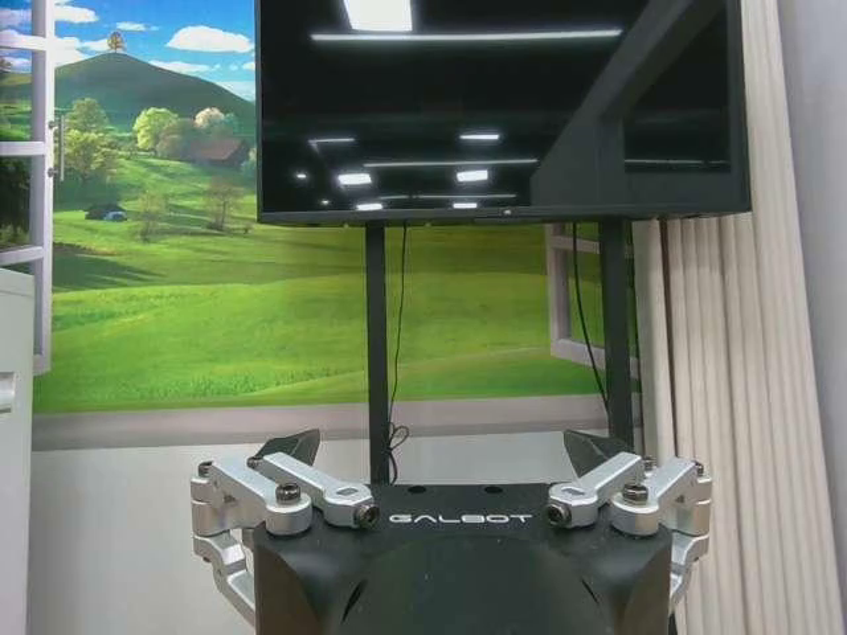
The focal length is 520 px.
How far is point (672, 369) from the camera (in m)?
1.127
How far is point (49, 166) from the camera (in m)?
1.206
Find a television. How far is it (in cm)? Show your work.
Pixel: (496, 105)
Edges: (258, 111), (743, 111)
Apparent span = 743 − 258 = 485 px
Actual span ≈ 95.7 cm
Depth = focal length × actual span / apparent span = 520 × 95.7 / 485 = 102.6 cm
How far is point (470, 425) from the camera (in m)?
1.225
